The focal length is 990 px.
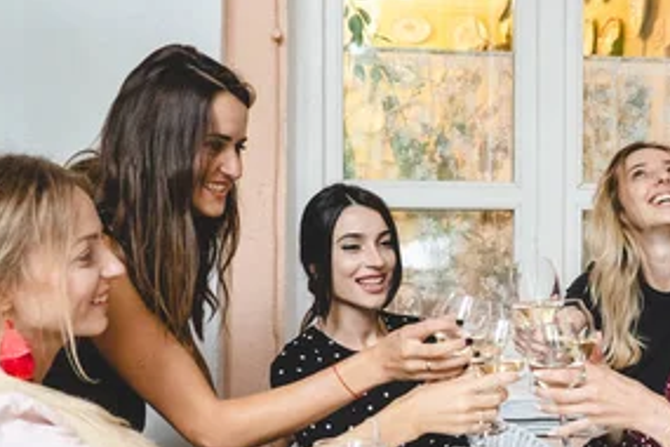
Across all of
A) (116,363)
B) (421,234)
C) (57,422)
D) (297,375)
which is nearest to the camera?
(57,422)

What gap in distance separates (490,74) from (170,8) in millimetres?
968

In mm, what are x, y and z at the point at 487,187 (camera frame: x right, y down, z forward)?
(466, -112, 3019)

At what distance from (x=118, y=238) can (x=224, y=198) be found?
0.28 meters

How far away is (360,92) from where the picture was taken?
3.00m

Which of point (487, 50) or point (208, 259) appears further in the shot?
point (487, 50)

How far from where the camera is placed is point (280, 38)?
8.90 feet

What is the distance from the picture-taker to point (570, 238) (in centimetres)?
303

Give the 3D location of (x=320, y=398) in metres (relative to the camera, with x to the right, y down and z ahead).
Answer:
(-0.03, 0.34, 1.93)

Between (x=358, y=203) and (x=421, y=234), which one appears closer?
(x=358, y=203)

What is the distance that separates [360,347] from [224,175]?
63 cm

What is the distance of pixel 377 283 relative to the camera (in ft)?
8.11

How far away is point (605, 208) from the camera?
271cm

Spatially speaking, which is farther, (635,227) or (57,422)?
(635,227)

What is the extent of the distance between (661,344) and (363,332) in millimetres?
799

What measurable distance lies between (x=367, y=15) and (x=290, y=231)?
0.69m

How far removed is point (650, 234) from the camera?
267cm

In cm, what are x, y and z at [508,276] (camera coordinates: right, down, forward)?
(53, 16, 302)

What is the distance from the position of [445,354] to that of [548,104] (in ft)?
4.98

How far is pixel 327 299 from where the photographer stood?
2.53 m

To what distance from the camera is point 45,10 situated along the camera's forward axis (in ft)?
8.78

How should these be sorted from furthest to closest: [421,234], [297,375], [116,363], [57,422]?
[421,234] → [297,375] → [116,363] → [57,422]

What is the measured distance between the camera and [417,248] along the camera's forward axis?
3.01 m
